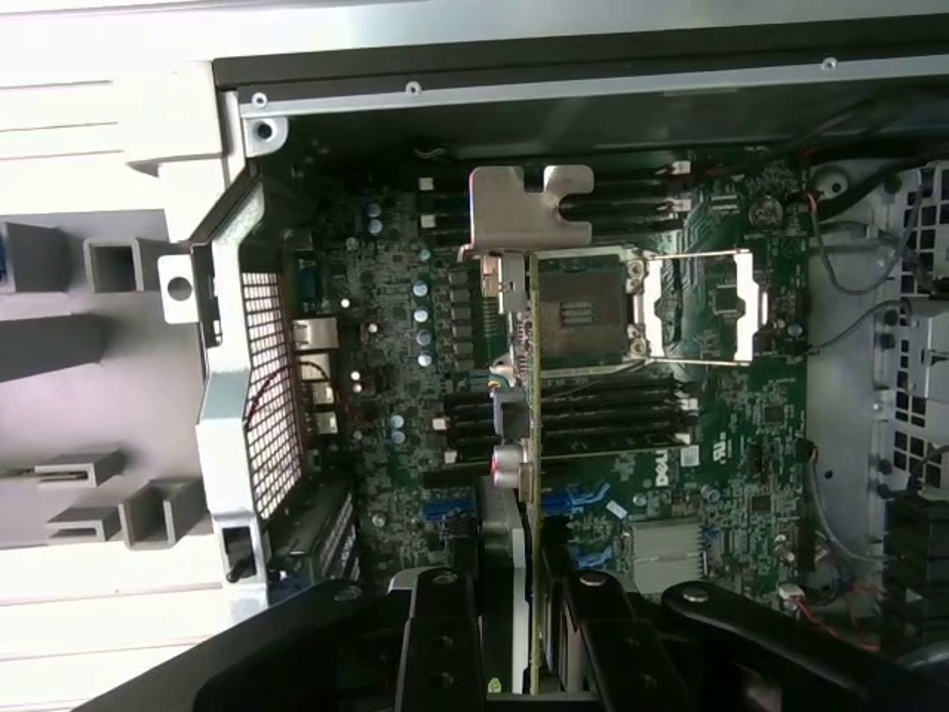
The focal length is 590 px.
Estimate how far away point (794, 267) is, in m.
0.351
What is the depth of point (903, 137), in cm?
33.6
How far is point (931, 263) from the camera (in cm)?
33.8
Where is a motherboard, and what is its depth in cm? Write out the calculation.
Pixel: (670, 401)
Edges: (299, 381), (805, 376)
Apparent size = √((805 − 299)² + (381 − 376)²) = 506 px
Physical size ≈ 30.7 cm
Depth = focal length × physical size / apparent size = 590 × 30.7 / 506 = 35.8 cm
